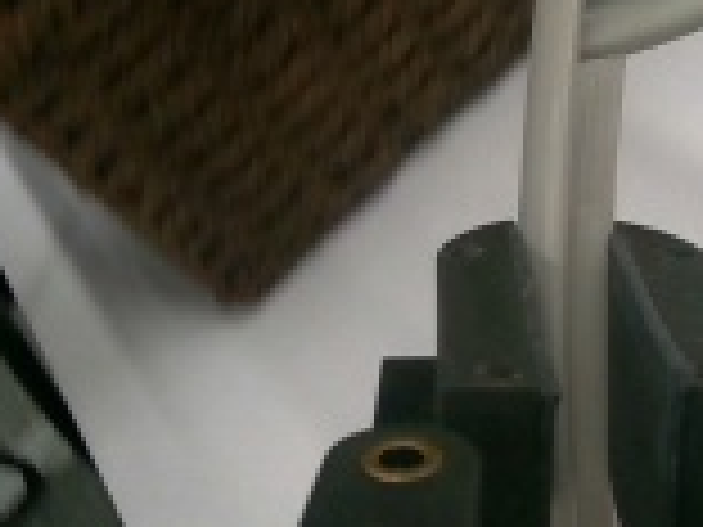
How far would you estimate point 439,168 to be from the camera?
0.318 metres

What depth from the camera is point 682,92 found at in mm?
282

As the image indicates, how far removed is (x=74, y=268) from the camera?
39.4 cm

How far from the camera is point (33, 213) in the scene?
1.407 ft

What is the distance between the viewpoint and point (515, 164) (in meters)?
0.302

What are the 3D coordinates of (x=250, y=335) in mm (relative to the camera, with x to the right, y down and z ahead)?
(-32, 23, 324)

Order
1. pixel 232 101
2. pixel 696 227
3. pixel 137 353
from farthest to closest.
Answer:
pixel 137 353
pixel 232 101
pixel 696 227

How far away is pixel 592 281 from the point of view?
0.089m

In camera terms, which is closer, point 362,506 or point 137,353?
point 362,506

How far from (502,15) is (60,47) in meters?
0.133

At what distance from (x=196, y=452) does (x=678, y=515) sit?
0.250 metres

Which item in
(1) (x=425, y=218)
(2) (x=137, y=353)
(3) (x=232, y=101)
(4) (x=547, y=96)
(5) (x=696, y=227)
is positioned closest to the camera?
(4) (x=547, y=96)

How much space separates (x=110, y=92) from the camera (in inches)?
10.65

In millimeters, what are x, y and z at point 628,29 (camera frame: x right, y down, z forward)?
(25, -21, 86)

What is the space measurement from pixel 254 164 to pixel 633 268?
0.732 feet

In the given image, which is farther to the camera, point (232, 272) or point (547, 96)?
point (232, 272)

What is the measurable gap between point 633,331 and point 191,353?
0.866 feet

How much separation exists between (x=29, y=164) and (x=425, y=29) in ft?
0.744

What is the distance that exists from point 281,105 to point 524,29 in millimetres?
85

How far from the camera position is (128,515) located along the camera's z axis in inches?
12.22

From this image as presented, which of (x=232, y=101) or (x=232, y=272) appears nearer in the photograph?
(x=232, y=101)

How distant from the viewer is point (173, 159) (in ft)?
0.949

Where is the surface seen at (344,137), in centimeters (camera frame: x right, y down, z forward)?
(-0.1, -3.9, 30.9)
